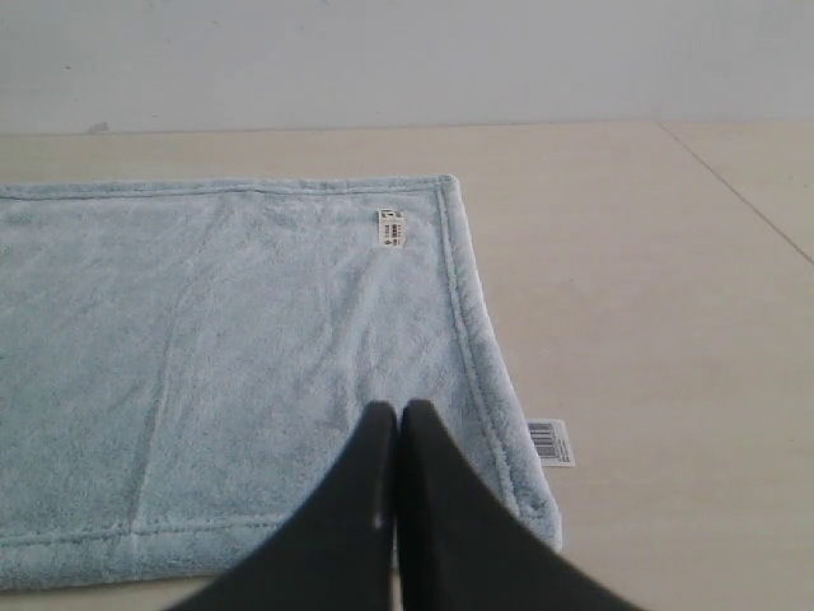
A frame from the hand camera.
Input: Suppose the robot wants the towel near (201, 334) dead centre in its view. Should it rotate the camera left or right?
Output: left
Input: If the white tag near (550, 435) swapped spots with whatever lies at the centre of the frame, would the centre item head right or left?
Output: right
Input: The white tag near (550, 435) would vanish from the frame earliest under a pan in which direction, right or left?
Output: left
